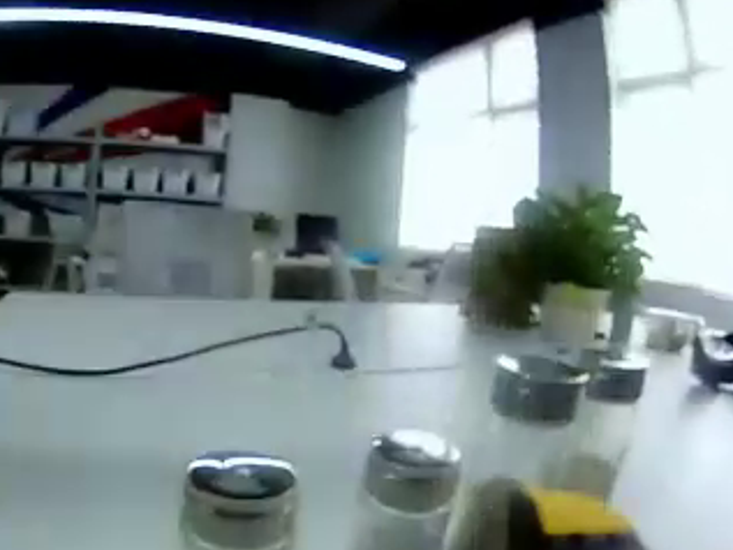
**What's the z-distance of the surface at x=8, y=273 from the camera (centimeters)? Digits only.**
384.8

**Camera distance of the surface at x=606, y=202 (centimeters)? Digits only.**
102.7

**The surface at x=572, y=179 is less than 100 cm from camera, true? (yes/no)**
no

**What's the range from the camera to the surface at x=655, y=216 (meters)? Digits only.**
2.342

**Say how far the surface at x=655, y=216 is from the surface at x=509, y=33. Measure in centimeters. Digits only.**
179.0

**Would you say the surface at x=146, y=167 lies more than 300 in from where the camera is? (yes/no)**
no

